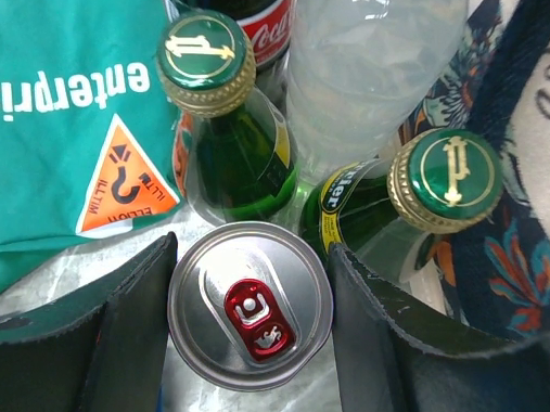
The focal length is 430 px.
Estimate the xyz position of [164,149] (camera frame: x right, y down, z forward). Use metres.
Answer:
(-0.068, -0.035, 0.262)

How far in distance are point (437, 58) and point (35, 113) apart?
9.25 inches

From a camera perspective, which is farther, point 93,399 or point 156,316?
point 156,316

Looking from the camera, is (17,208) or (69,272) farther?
(69,272)

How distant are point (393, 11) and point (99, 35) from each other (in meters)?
0.203

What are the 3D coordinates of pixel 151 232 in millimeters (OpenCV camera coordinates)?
(-85, 18, 293)

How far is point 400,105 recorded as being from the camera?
170 mm

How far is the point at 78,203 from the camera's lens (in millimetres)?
258

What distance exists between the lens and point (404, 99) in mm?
166

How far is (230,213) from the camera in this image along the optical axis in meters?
0.204

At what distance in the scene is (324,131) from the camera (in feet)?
0.662

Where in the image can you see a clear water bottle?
[376,44]

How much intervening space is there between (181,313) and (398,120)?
12.5 cm

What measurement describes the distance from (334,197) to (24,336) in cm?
13.3

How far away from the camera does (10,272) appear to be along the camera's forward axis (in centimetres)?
26.5

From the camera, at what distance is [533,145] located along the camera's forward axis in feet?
0.421

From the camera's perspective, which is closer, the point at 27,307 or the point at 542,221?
the point at 542,221

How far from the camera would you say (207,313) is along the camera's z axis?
0.128 m
